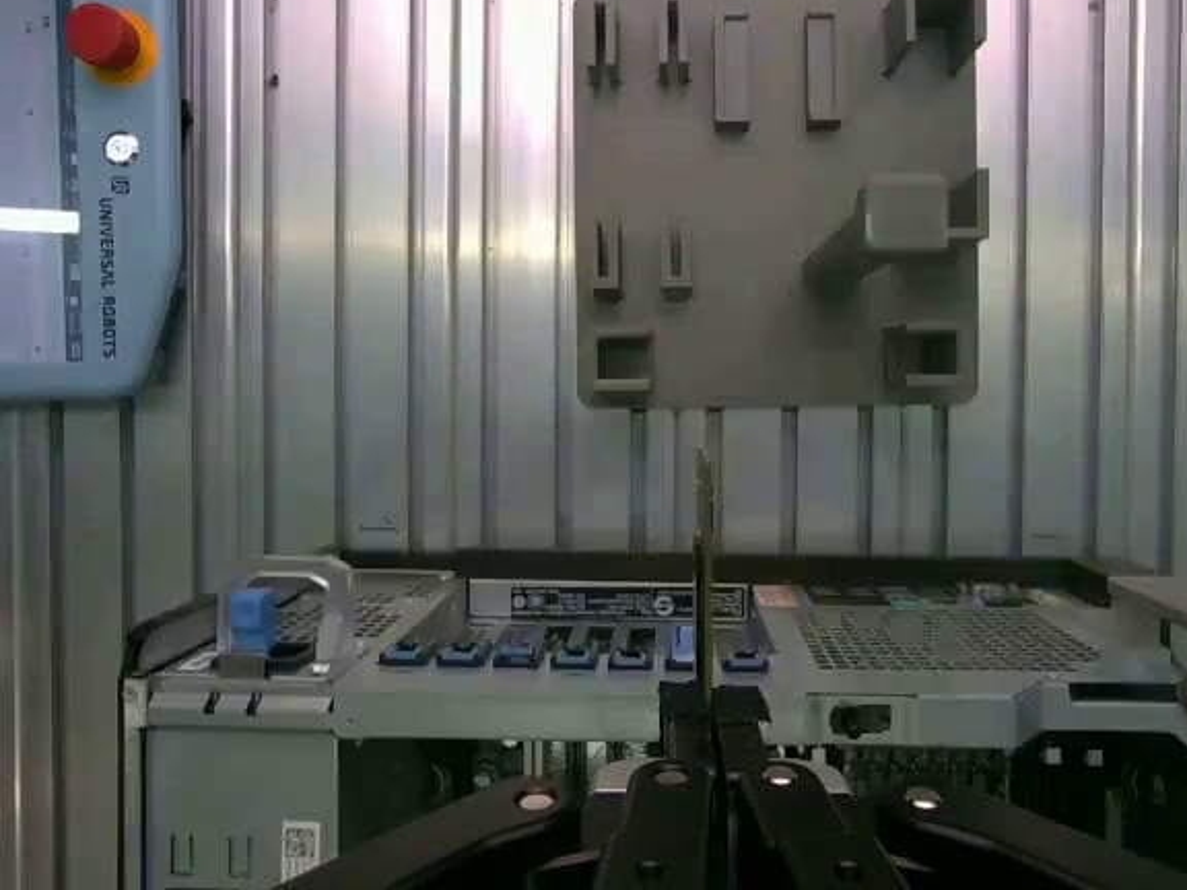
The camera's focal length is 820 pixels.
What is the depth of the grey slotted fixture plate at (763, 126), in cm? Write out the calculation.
Physical size ≈ 20.1 cm
Opposite edges: (576, 194), (986, 186)
Apparent size = √((986 − 576)² + (194 − 186)²) = 410 px
Depth = focal length × physical size / apparent size = 820 × 20.1 / 410 = 40.2 cm
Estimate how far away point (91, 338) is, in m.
0.406
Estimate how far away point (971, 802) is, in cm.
10.4
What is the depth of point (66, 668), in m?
0.442
